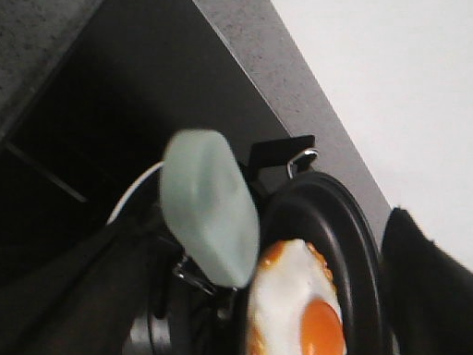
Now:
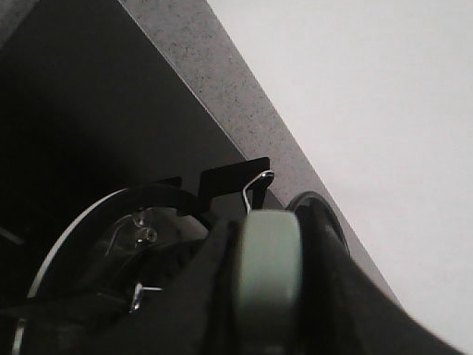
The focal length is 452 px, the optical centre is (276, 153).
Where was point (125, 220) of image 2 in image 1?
moved
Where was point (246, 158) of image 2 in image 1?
[291, 135]
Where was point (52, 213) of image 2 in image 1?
[122, 168]
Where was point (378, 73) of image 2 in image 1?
[424, 57]
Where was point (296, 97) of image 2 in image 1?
[342, 79]
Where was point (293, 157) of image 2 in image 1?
[337, 138]
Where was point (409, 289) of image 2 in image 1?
hidden
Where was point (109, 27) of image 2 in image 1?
[173, 9]
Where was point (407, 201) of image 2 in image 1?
[451, 187]
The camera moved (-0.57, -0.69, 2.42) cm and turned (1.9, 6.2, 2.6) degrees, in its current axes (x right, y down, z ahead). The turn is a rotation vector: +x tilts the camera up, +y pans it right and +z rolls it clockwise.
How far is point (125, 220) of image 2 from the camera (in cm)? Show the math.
Same point in image 1: it moved, so can't triangulate
Depth ≈ 23.1 cm
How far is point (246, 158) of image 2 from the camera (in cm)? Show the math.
Same point in image 1: (291, 135)
Lens distortion: small
With the camera's turn undone = (291, 135) rotated by (-1.9, -6.2, -2.6) degrees = (242, 150)
Shift in y = 150 - 158 = -8 px, too small to triangulate
Depth ≈ 38.8 cm
